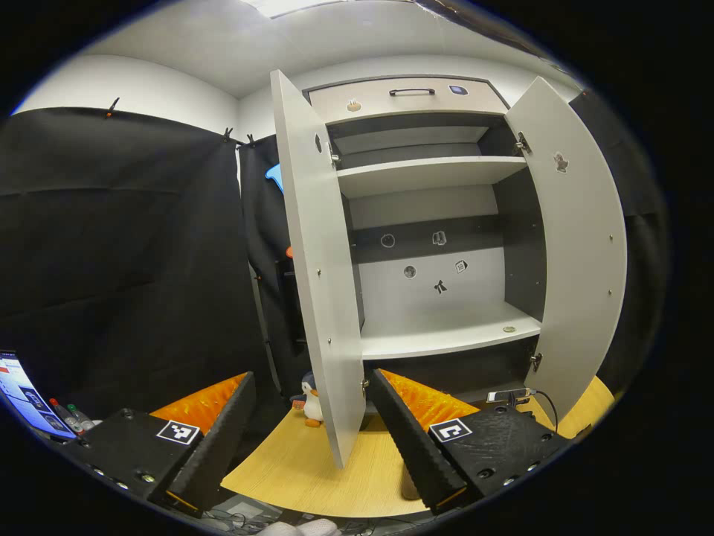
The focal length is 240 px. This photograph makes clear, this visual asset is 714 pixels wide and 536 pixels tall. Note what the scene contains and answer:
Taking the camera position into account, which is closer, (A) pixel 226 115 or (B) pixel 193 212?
(B) pixel 193 212

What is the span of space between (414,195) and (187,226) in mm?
985

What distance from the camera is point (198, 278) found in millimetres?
938

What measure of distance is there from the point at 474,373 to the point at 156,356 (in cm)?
115.0

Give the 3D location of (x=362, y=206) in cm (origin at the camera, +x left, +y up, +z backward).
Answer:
(-2.3, 23.0, -76.5)

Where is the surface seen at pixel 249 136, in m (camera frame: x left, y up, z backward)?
(0.686, 1.030, -1.266)

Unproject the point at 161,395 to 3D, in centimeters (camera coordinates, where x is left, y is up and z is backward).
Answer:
(76.9, -60.7, -58.7)

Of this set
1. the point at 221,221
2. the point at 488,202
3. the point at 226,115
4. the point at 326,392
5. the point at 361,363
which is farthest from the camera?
the point at 226,115

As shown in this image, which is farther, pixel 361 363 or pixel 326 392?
pixel 361 363

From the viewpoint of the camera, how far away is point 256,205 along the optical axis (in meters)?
1.323

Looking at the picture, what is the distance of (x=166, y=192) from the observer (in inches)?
29.33

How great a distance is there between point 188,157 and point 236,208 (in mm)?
481

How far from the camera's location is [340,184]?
0.592m

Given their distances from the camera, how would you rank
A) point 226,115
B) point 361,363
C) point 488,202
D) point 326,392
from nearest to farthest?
point 326,392 < point 361,363 < point 488,202 < point 226,115

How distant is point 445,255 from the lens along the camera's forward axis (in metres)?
0.744

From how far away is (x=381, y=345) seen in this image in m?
0.550

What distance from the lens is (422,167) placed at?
508mm

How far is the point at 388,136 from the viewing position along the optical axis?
651 millimetres

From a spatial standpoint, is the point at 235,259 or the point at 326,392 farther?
the point at 235,259

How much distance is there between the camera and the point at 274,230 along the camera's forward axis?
52.34 inches

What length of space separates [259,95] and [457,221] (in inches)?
97.59

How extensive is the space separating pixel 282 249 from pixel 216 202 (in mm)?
499

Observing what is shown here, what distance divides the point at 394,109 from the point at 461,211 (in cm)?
42.0
